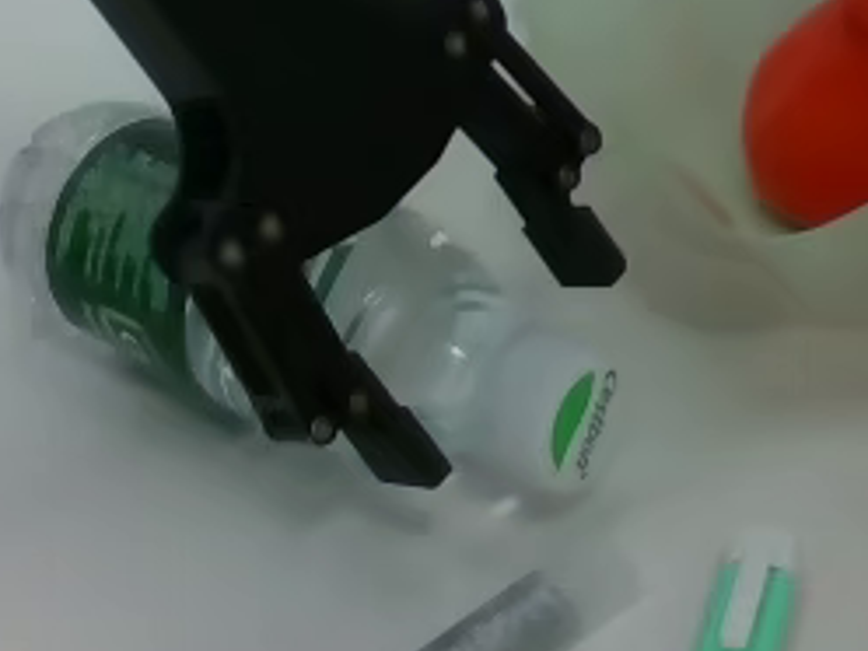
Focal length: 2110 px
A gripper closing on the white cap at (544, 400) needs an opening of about 1.1 inches.
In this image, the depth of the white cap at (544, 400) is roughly 17.5 inches.
